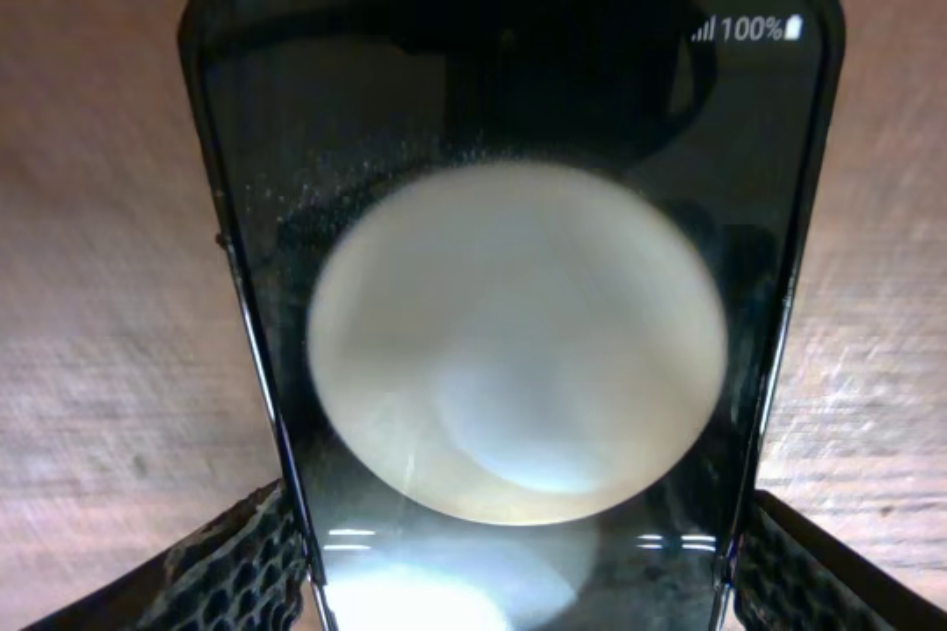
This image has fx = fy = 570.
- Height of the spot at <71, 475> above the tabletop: 0.0 centimeters
